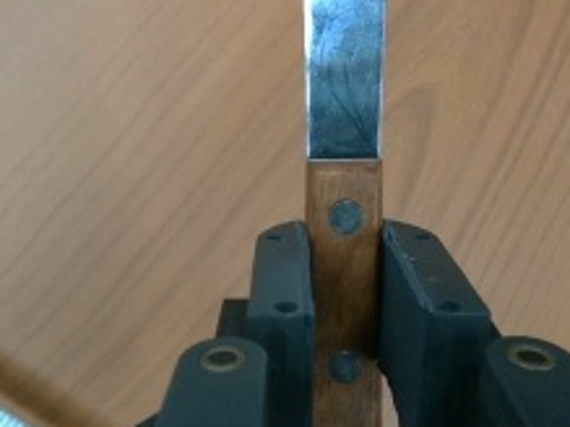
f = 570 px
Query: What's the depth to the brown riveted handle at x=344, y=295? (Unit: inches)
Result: The depth is 3.6 inches.
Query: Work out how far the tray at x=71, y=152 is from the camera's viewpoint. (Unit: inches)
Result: Approximately 6.3 inches.
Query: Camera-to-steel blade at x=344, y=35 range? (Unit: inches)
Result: Approximately 3.4 inches.
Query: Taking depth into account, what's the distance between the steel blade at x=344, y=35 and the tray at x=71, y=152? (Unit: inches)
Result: Straight line: 4.0 inches.
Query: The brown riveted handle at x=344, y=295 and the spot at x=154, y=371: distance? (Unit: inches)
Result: It's about 3.3 inches.
